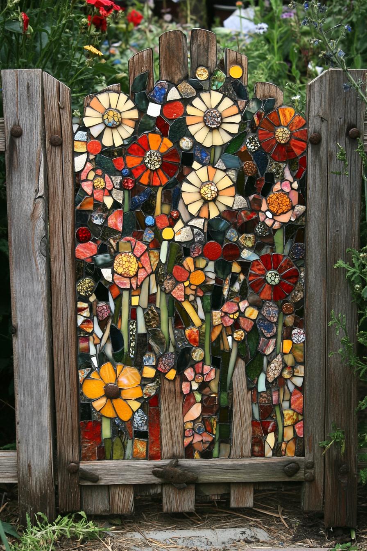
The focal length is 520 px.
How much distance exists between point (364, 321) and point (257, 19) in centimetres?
247

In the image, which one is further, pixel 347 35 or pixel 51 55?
pixel 347 35

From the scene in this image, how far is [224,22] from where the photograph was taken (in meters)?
3.90

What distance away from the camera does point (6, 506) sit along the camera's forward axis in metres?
2.07

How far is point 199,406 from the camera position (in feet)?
6.33

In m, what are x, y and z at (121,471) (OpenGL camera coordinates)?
(-0.23, -0.72, -1.91)

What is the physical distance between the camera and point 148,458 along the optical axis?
6.36 ft

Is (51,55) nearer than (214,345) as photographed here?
No

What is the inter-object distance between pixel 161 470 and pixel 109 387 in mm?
362

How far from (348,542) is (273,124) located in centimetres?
153

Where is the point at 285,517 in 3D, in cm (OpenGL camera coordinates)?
(40, -95, -204)

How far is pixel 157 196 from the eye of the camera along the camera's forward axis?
1.84 metres

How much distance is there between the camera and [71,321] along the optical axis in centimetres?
187

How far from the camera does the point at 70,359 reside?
1.89 metres

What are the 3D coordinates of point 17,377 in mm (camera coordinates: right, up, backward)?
(-598, -367, -1887)

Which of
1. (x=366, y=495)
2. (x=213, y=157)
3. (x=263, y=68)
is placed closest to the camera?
(x=213, y=157)

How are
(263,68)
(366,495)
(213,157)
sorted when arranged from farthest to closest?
(263,68) → (366,495) → (213,157)

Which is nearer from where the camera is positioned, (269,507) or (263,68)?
(269,507)

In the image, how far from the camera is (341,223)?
6.12 feet

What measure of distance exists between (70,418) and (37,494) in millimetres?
311

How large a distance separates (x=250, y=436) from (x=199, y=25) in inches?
140

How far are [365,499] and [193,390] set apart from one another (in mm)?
897

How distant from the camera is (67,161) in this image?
1808mm
